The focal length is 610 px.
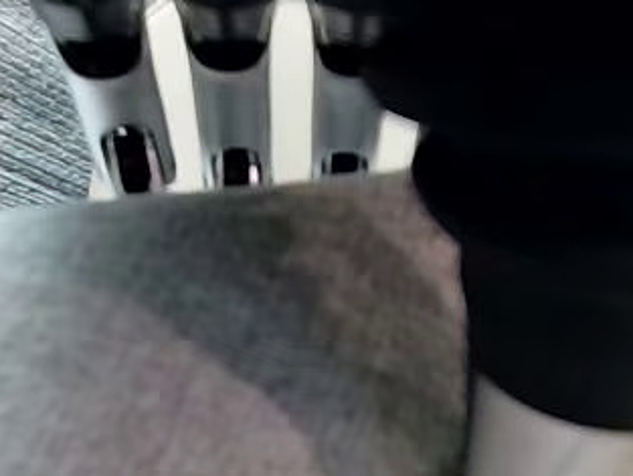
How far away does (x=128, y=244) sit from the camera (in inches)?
5.07

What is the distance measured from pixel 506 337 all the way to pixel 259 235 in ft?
0.21

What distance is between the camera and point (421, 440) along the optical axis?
0.388 ft

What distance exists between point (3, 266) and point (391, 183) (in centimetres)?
8.1

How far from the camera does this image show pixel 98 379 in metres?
0.12

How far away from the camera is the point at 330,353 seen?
12.1cm

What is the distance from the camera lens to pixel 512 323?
7.1 cm

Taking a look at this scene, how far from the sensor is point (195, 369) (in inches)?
4.68

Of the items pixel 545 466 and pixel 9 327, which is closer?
pixel 545 466

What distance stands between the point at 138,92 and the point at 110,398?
6.5 cm

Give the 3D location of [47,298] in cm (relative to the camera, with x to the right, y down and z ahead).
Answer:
(-5.3, 1.2, 12.0)

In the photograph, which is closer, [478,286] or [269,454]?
[478,286]

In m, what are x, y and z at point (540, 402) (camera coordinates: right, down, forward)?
(0.027, 0.020, 0.073)

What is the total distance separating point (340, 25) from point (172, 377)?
0.07 m

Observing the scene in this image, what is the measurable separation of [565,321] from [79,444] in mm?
86

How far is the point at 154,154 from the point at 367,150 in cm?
4.9

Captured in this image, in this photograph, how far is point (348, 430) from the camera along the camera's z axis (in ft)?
0.38

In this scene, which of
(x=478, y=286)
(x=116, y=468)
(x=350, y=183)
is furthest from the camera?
(x=350, y=183)

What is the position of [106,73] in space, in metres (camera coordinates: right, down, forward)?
(-0.042, -0.032, 0.128)

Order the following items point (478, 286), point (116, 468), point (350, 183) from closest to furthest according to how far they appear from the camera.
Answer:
point (478, 286) → point (116, 468) → point (350, 183)

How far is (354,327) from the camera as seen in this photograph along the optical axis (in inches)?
4.83

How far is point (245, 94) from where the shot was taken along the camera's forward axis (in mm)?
153
